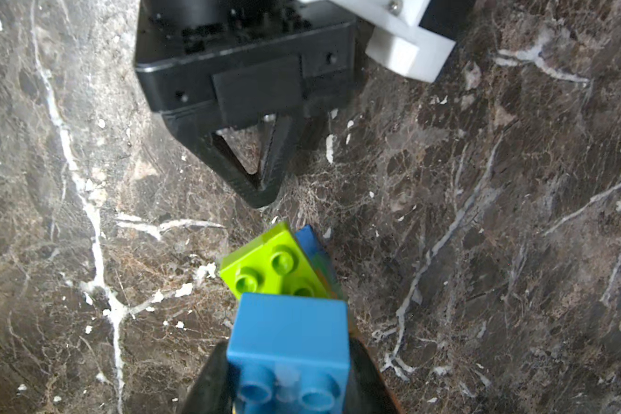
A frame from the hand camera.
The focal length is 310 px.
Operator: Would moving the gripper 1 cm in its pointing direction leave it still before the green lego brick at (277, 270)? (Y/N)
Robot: Y
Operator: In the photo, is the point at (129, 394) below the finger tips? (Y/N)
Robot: Y
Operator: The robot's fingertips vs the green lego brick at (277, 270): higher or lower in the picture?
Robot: lower
